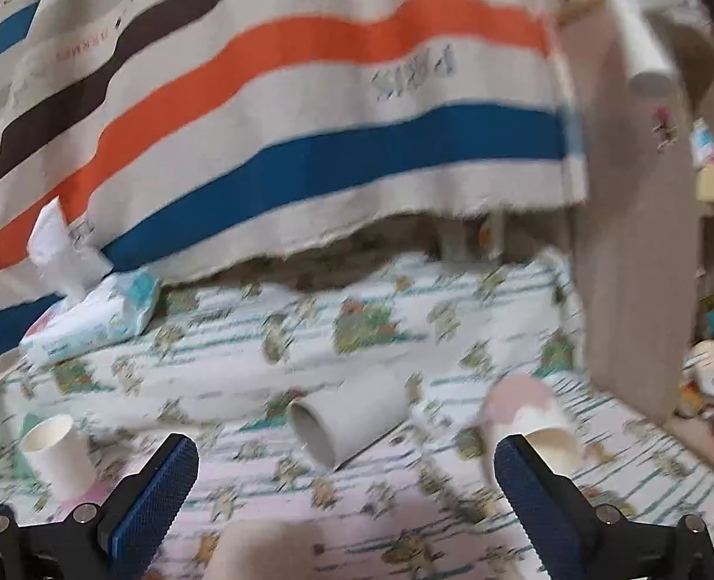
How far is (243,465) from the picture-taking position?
1.150 feet

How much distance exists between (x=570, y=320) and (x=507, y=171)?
242mm

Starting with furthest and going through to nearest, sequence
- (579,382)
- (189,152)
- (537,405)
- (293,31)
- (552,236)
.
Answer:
(552,236), (579,382), (189,152), (293,31), (537,405)

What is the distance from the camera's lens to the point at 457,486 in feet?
0.942

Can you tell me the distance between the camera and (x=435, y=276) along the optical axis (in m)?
0.426

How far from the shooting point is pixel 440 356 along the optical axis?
43.2 cm

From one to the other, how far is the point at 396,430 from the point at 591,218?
36.0 cm

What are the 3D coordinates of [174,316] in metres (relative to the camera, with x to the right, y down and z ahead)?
(-0.244, 0.030, 0.437)

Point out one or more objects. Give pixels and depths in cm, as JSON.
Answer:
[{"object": "grey cup", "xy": [347, 421], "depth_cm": 31.7}]

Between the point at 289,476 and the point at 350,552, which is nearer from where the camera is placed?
the point at 350,552

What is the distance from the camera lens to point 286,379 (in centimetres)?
39.3

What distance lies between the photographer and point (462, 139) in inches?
12.86

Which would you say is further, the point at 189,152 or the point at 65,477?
the point at 189,152

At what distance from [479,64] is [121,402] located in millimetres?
565

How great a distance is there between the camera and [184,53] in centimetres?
31.6

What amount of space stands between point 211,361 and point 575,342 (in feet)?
1.579

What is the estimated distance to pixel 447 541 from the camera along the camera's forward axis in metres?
0.222

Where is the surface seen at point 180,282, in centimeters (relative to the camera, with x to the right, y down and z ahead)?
(-24.4, -1.5, 45.7)
